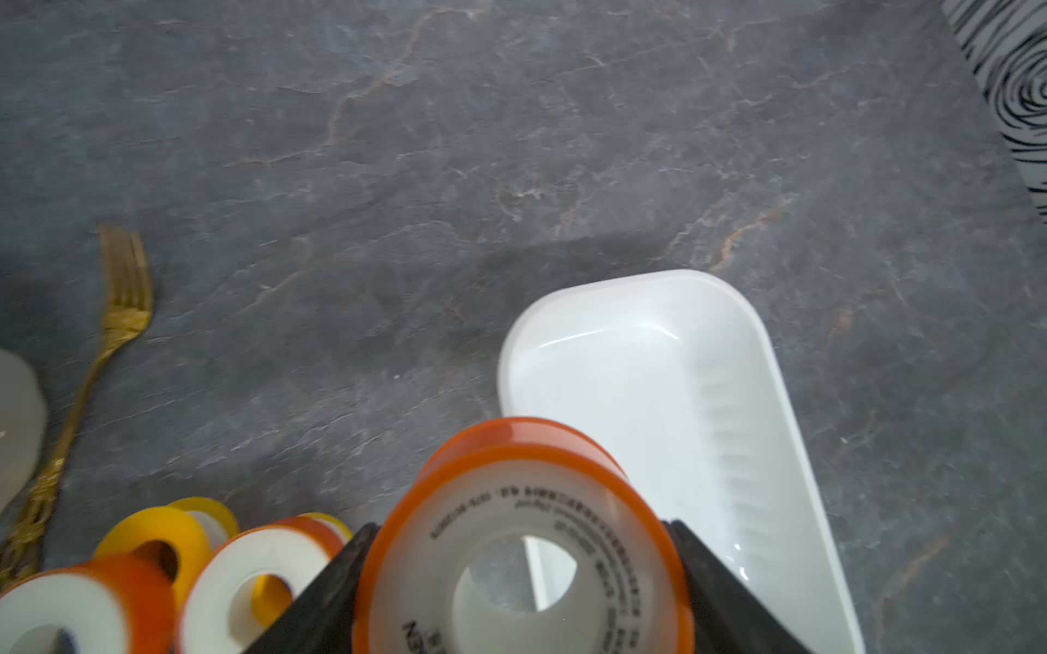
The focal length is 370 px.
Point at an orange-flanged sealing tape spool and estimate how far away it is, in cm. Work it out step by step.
Location: (518, 480)
Endpoints: (377, 536), (668, 536)
Size in the image = 668 - 377 = 291 px
Real size ≈ 5.8 cm
Distance from the camera = focal length × real size / size in the image = 370 × 5.8 / 291 = 7.4 cm
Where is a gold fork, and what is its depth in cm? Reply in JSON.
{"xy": [128, 287], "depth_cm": 23.6}
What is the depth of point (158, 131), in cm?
26.2
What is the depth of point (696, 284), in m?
0.220
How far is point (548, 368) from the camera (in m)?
0.258
